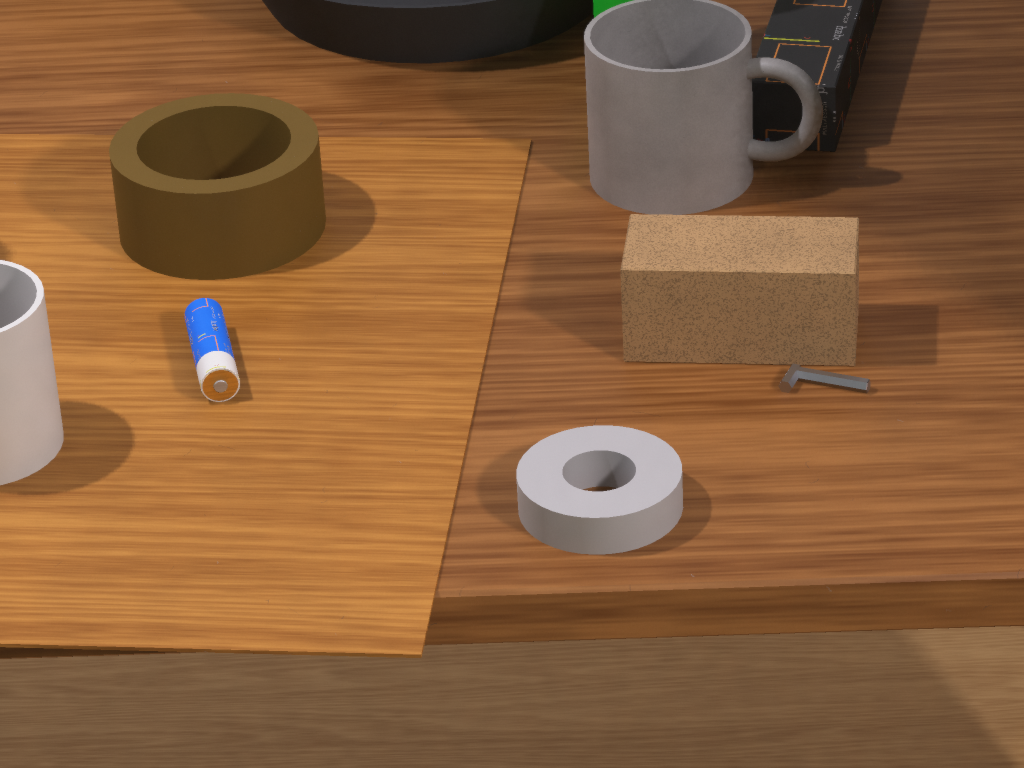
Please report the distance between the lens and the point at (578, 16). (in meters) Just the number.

1.93

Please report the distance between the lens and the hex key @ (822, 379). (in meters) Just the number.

1.61

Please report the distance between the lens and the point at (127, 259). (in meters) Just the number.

1.74

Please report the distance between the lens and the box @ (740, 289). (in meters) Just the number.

1.61

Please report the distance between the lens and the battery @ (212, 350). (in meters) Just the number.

1.63

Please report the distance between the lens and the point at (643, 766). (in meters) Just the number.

2.78

